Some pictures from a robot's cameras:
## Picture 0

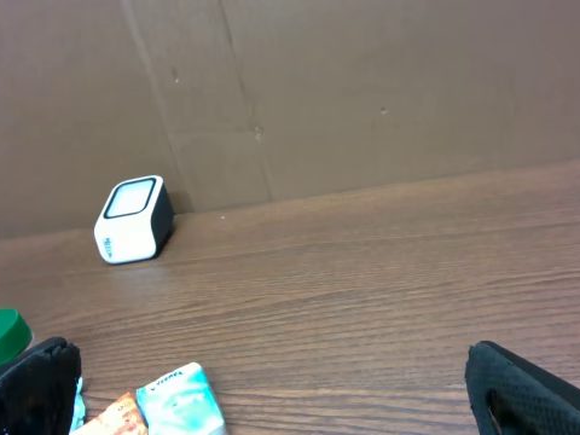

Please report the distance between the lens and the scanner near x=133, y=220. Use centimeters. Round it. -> 55 cm
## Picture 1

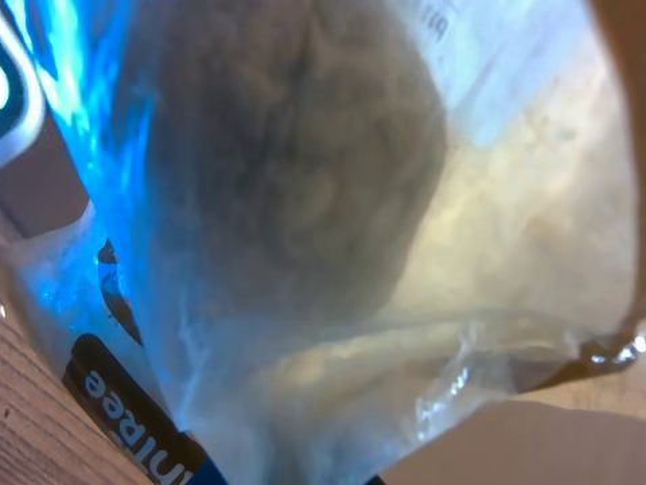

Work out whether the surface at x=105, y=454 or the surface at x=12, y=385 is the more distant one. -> The surface at x=105, y=454
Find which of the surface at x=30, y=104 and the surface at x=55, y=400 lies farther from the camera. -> The surface at x=55, y=400
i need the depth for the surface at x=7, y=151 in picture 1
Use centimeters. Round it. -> 12 cm
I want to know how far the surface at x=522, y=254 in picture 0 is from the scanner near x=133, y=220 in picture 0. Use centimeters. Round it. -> 48 cm
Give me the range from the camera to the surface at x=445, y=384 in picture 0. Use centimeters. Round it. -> 28 cm
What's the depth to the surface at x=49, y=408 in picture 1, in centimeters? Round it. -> 21 cm
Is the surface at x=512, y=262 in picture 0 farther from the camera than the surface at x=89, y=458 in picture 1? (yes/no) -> Yes
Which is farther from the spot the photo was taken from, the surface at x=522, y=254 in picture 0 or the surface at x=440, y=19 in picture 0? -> The surface at x=440, y=19 in picture 0
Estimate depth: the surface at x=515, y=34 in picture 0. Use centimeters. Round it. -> 49 cm
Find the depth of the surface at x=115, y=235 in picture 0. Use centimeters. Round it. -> 55 cm
